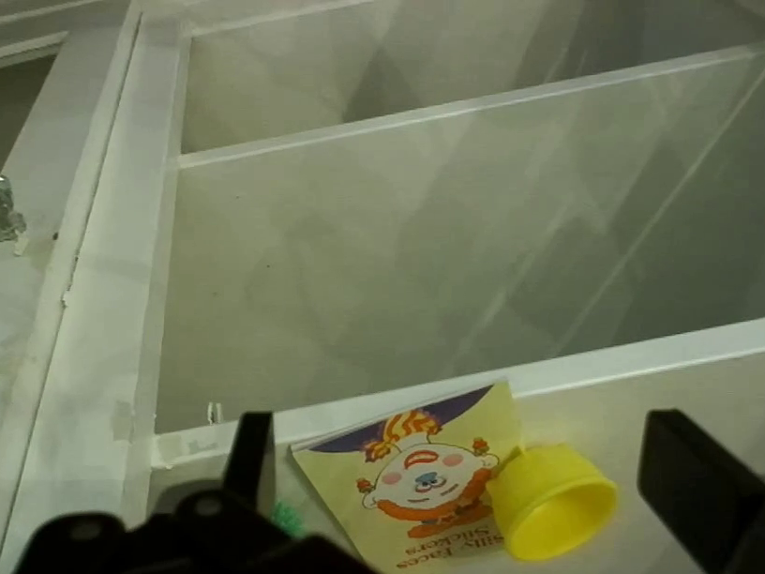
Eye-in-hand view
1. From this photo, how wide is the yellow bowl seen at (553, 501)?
5.5cm
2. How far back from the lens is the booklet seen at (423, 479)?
34.4cm
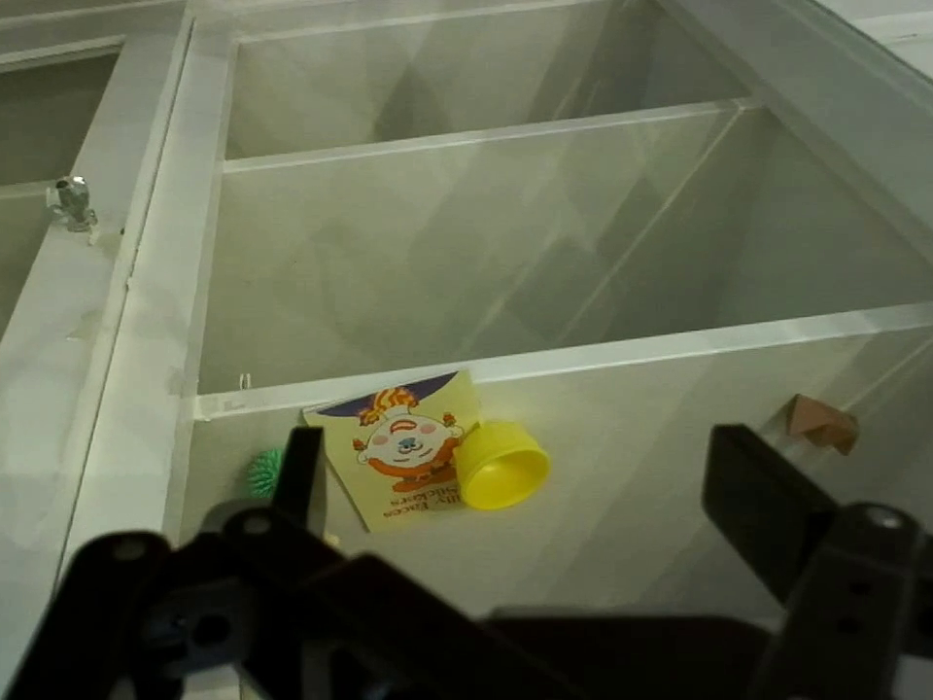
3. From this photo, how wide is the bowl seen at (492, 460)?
5.9cm
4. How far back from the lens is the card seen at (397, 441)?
45.7cm
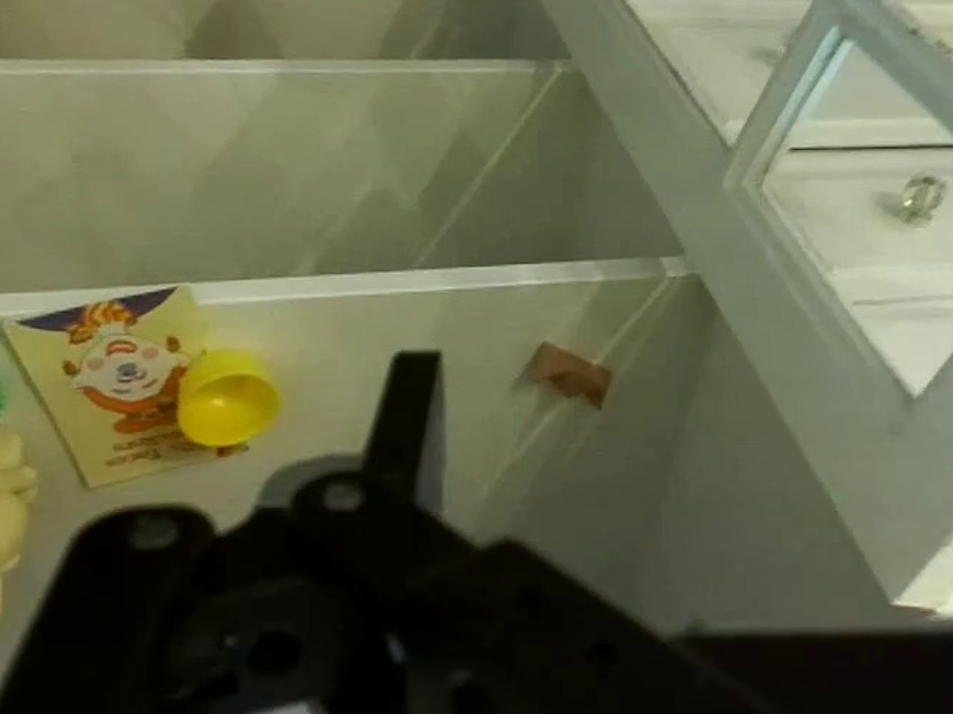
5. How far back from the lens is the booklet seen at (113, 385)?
63.4cm
